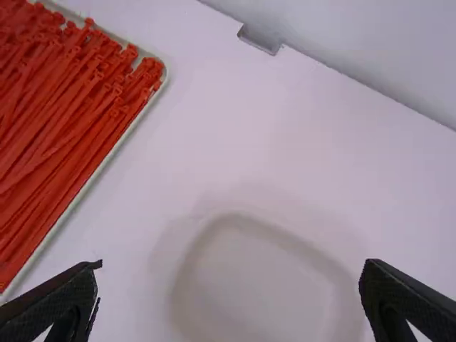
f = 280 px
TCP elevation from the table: 209mm.
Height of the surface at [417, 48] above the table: 70mm.
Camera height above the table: 308mm.
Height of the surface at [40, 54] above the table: 17mm.
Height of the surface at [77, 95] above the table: 15mm.
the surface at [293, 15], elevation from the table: 33mm.
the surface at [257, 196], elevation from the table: 0mm.
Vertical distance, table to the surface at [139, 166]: 0mm.
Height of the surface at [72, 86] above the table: 16mm.
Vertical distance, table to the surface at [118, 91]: 18mm.
